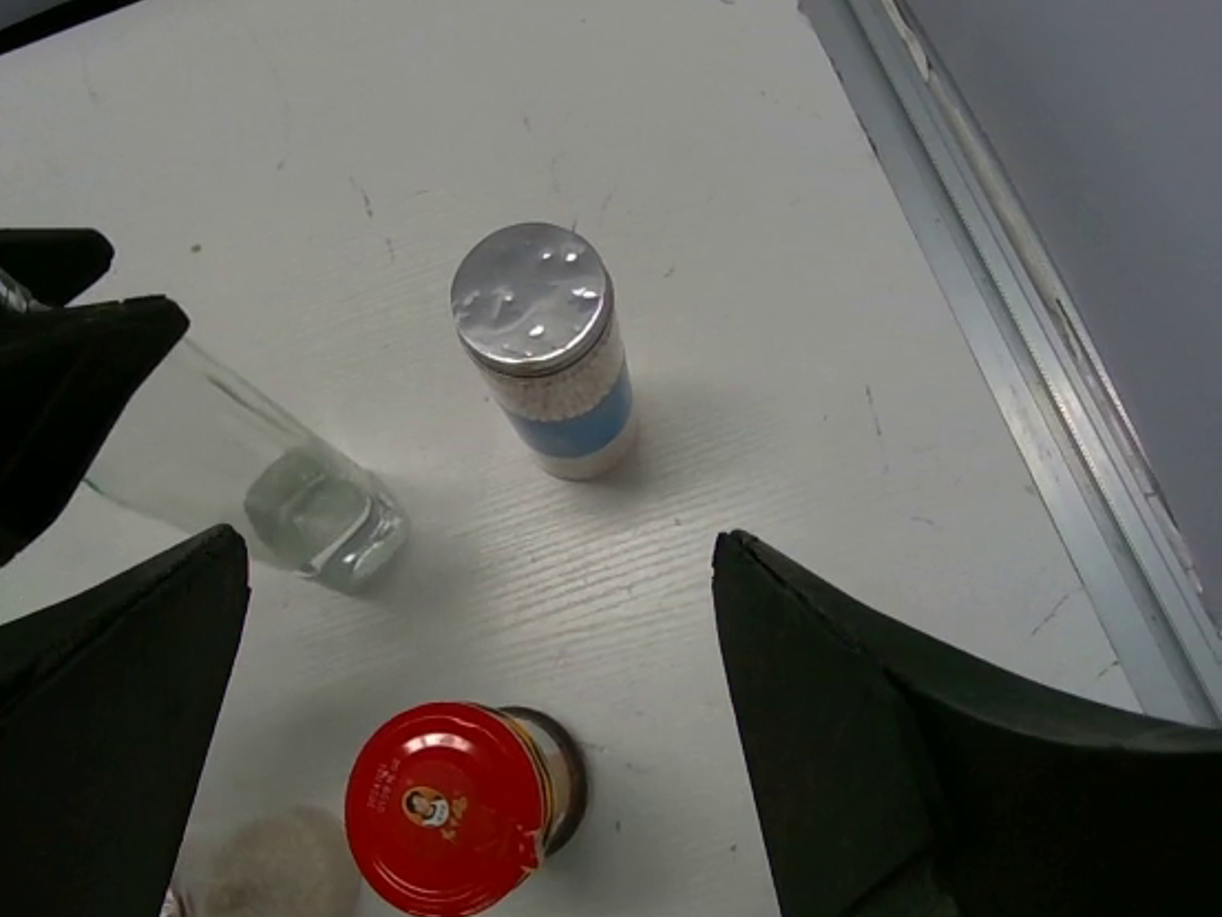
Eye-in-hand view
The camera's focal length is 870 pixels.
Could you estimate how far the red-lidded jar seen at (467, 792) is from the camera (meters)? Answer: roughly 0.274 m
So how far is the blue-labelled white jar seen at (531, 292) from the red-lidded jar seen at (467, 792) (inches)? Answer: roughly 6.6 in
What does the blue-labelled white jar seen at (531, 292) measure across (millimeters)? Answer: roughly 51 mm
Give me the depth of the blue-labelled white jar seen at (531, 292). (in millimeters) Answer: roughly 305 mm
